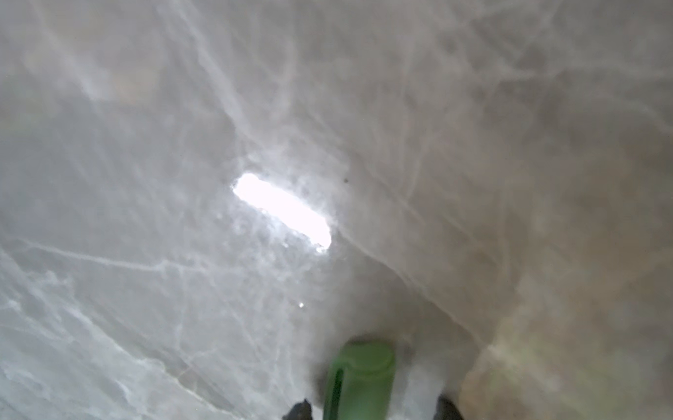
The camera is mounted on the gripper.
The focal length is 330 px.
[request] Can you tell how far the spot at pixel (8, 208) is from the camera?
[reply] 96 millimeters or so.
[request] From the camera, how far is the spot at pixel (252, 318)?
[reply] About 92 millimeters.
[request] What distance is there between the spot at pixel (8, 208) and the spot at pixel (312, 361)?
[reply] The distance is about 89 millimeters.
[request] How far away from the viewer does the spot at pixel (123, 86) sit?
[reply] Somewhere near 75 millimeters.
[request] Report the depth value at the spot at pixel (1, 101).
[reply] I'd say 84 millimeters.
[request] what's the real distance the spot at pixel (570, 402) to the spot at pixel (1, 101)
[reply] I get 152 millimeters.
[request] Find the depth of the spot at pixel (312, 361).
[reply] About 93 millimeters from the camera.
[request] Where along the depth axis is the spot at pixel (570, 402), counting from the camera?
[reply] Its depth is about 77 millimeters.
